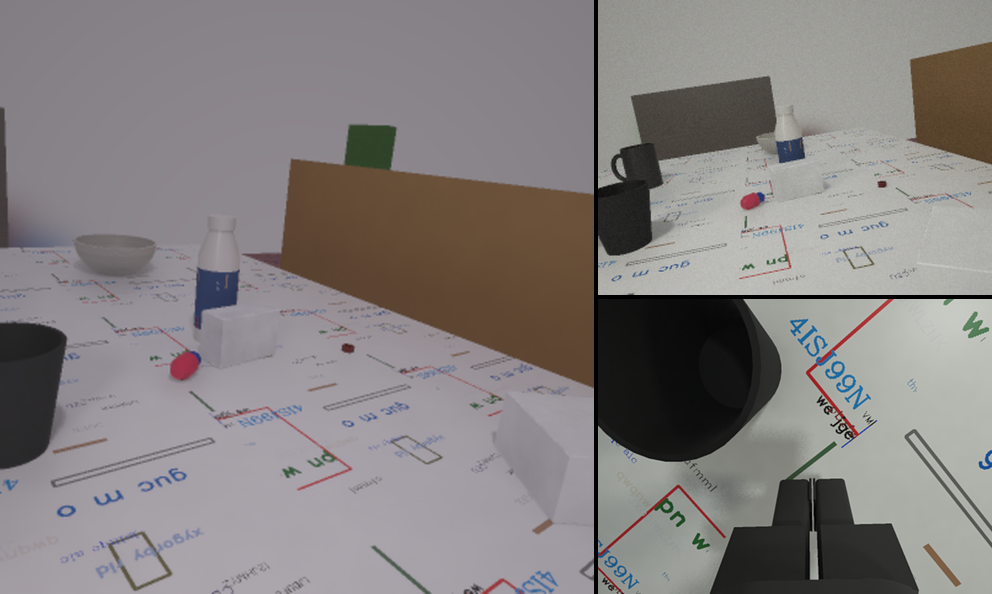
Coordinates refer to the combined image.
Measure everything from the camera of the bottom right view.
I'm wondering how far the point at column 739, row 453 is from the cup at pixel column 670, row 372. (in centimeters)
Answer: They're about 6.3 centimeters apart.
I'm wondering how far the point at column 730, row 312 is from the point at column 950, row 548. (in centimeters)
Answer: They're about 18.9 centimeters apart.
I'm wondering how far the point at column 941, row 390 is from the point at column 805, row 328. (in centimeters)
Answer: They're about 8.6 centimeters apart.
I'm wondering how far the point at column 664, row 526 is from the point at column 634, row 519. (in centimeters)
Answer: They're about 2.3 centimeters apart.
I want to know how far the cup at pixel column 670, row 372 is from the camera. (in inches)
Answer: 6.4 inches from the camera.
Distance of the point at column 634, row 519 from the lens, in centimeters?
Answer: It's 22.4 centimeters away.
